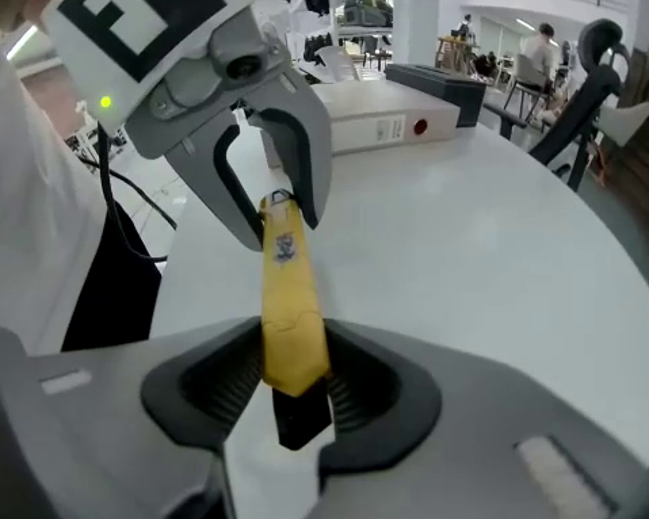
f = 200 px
[request] Please tell me the depth of pixel column 254, row 300 as seen from the camera.
[reply] About 0.159 meters.
[request] How far away from the viewer does pixel column 411, row 174 sit?
[reply] About 0.240 meters.
[request] I'm trying to tell which is farther from the camera, pixel column 397, row 209 or pixel column 225, row 285.
[reply] Pixel column 397, row 209.
